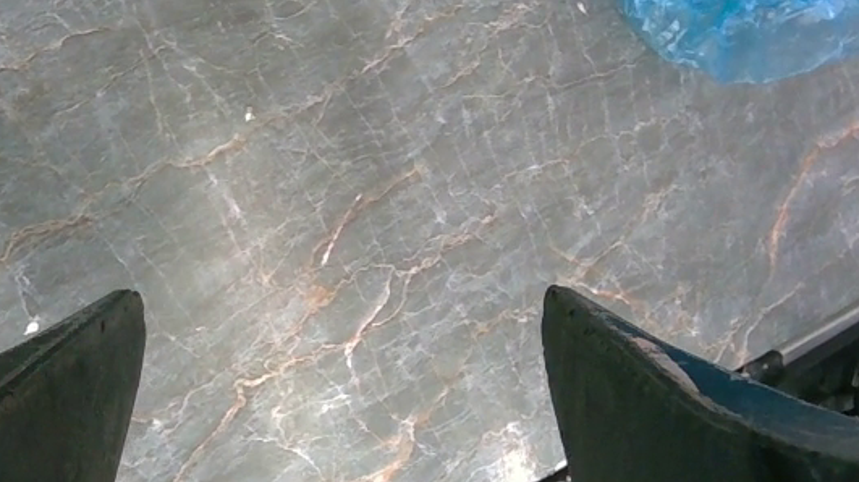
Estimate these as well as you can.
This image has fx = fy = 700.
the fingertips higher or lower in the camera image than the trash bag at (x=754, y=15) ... lower
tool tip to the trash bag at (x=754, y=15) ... 30.8 cm
